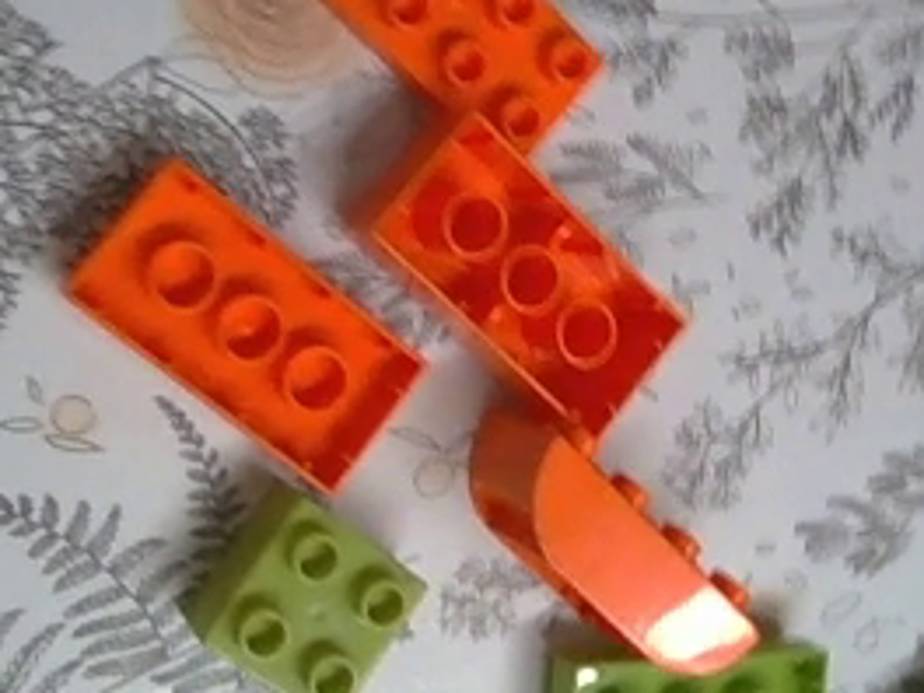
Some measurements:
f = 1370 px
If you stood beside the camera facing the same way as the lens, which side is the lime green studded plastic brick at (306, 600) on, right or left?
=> left
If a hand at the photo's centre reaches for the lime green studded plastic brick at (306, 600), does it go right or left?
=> left
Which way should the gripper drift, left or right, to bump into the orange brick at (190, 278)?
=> left
